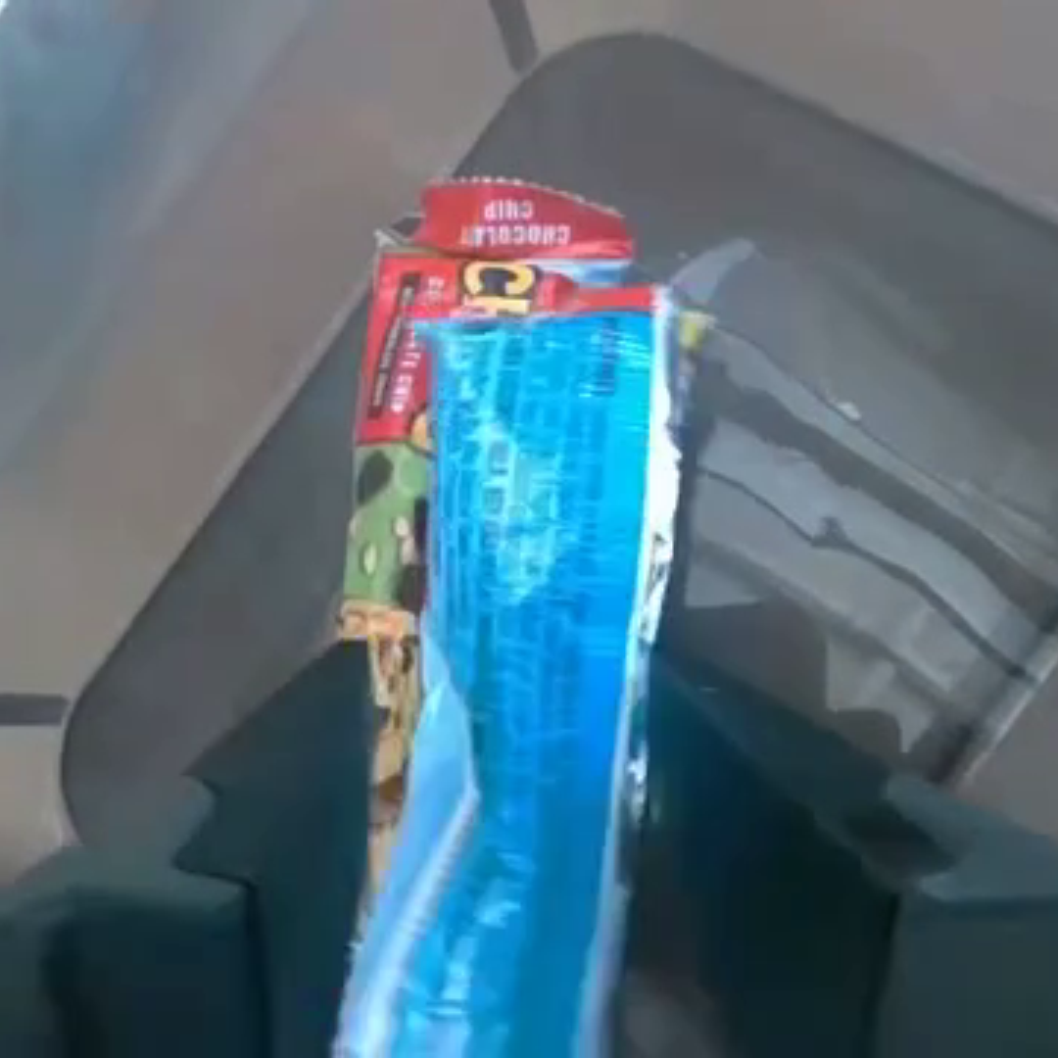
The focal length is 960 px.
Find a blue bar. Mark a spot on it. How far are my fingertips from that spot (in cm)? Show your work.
Where the fingertips would meet: pixel (527, 698), depth ~ 10.9 cm
Blue bar: pixel (512, 559), depth ~ 10.5 cm
Forward = object depth - fingertip depth = 10.5 - 10.9 = -0.4 cm
Right of the fingertips ~ -0.2 cm
Down from the fingertips ~ -1.6 cm
Distance = sqrt(forward**2 + right**2 + down**2) = sqrt((-0.4)**2 + (-0.2)**2 + (-1.6)**2) = 1.7 cm
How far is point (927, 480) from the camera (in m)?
0.139
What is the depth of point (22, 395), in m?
0.185
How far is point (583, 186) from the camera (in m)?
0.158
